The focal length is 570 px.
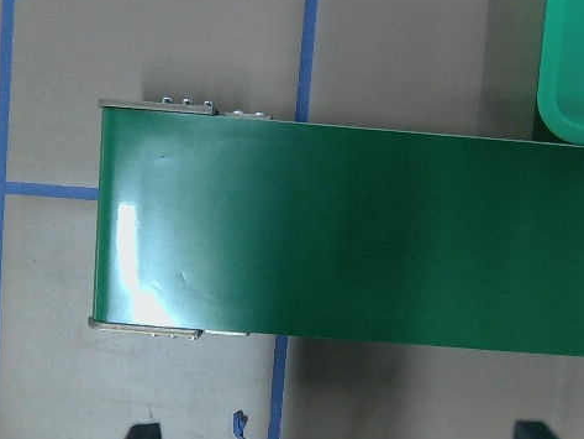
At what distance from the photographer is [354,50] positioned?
1.529 feet

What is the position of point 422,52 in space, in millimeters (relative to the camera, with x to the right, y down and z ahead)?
(107, -136, 466)

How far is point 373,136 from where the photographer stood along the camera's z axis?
39.8cm

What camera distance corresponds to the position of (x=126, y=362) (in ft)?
1.59

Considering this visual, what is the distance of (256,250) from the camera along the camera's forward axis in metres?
0.41

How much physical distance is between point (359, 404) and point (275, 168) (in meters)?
0.22

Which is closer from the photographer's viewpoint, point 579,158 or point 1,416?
point 579,158

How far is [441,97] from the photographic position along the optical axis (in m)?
0.47

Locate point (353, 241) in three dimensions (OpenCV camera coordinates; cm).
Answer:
(4.4, 1.6, 40.5)

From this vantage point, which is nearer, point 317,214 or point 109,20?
point 317,214

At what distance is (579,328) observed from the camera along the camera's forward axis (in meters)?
0.41

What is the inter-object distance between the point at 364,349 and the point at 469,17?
287 mm

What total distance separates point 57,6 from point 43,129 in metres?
0.10

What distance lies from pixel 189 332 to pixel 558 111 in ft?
1.06

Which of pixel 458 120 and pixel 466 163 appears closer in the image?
pixel 466 163

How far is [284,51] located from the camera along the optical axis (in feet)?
1.53

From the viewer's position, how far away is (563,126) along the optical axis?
0.44 m

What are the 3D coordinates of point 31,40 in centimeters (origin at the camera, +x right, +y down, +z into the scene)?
(-21.1, -14.5, 46.5)

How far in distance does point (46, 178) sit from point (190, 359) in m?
0.19

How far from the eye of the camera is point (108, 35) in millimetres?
465

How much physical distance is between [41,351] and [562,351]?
0.41 m
